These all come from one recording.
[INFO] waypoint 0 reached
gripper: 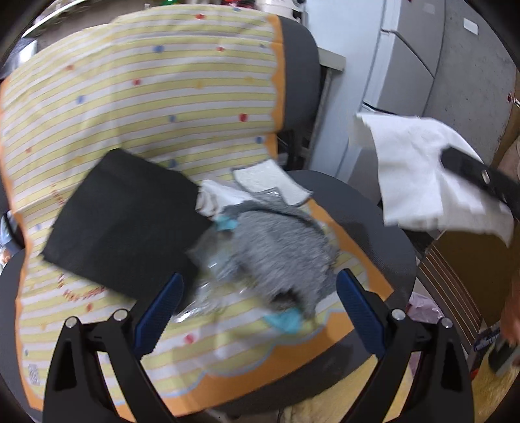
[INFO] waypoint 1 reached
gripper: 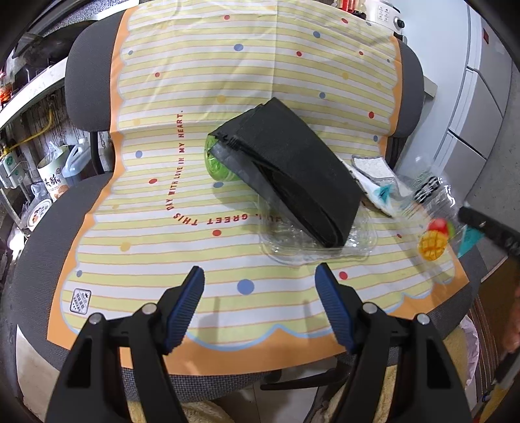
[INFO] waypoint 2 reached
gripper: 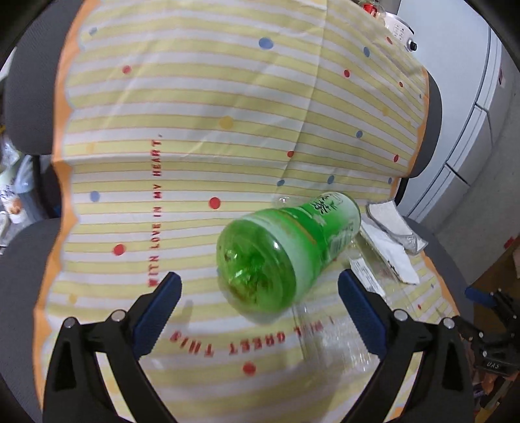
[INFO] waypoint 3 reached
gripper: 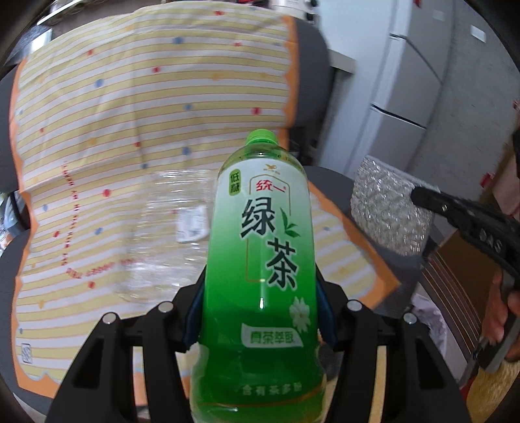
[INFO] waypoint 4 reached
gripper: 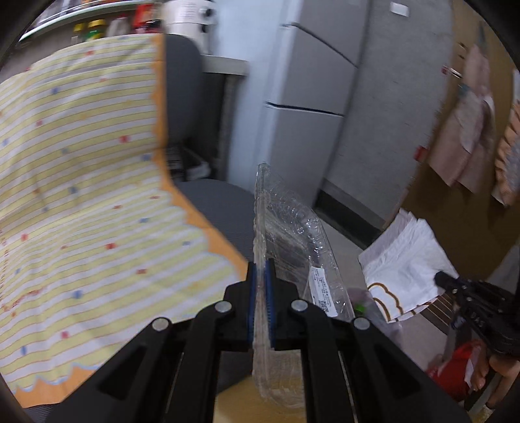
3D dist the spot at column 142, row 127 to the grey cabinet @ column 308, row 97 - 0.523 meters
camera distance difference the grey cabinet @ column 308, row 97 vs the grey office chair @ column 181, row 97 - 0.233 meters
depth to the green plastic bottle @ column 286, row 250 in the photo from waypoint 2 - 0.110 meters
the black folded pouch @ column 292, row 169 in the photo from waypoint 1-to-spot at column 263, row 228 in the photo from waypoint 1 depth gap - 0.071 meters
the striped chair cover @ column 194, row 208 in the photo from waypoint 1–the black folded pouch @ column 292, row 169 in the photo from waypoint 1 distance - 0.144 meters
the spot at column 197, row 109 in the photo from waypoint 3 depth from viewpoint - 0.276 meters
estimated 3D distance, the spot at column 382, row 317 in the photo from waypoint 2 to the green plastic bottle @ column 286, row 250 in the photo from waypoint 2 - 0.063 meters
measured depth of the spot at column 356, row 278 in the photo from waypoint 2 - 0.097 meters
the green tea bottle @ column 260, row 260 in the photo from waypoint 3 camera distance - 0.085 meters
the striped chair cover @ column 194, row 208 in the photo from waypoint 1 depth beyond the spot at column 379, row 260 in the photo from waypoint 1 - 0.039 meters
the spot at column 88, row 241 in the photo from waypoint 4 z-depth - 0.236 meters
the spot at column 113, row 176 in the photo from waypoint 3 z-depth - 0.280 meters
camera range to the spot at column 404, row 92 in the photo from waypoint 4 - 0.604 meters
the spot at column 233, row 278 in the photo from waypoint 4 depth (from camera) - 0.240 meters
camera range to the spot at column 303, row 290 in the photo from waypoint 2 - 0.121 meters
